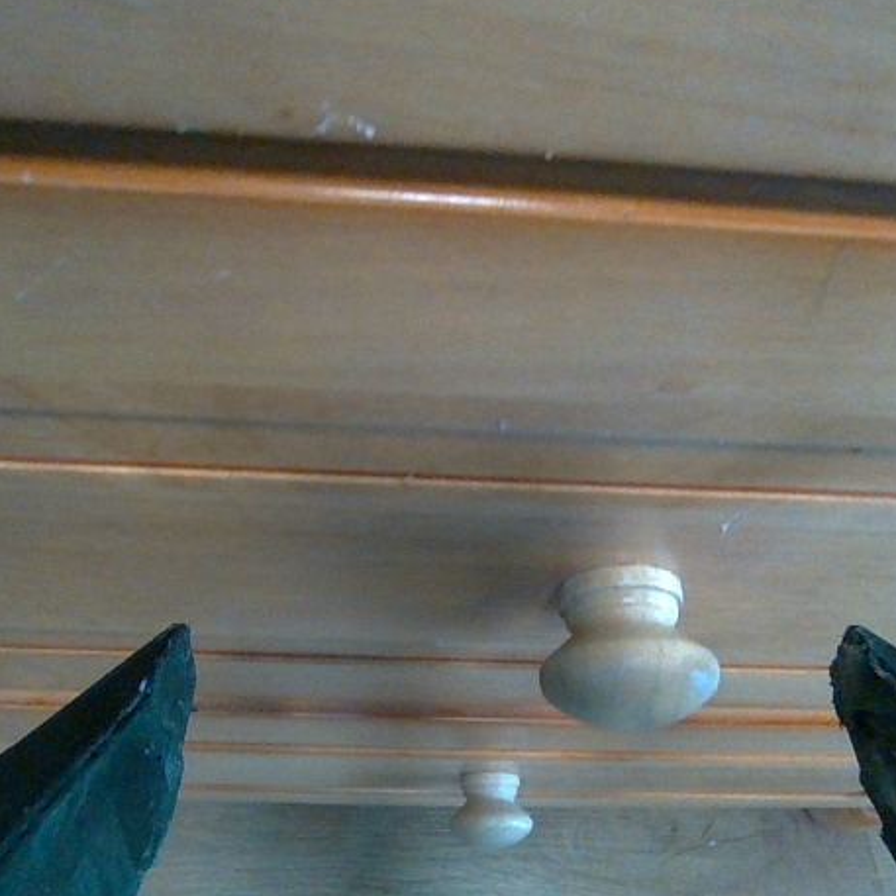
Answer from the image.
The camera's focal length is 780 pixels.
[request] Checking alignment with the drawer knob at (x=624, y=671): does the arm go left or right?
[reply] right
